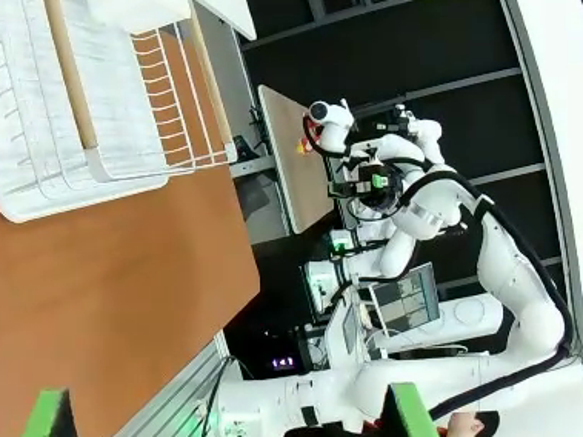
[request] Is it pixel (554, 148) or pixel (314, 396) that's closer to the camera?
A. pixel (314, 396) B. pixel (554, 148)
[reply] A
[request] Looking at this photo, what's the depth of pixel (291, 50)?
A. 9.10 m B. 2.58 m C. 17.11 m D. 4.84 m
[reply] D
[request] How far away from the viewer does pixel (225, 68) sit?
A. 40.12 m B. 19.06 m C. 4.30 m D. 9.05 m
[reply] C
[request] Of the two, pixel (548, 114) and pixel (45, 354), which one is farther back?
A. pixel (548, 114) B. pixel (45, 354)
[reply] A
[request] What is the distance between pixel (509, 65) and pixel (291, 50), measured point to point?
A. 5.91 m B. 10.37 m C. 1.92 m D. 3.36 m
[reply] C
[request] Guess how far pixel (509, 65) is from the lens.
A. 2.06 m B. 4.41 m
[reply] B
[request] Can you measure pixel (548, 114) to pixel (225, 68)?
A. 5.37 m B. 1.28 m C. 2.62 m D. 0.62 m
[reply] C
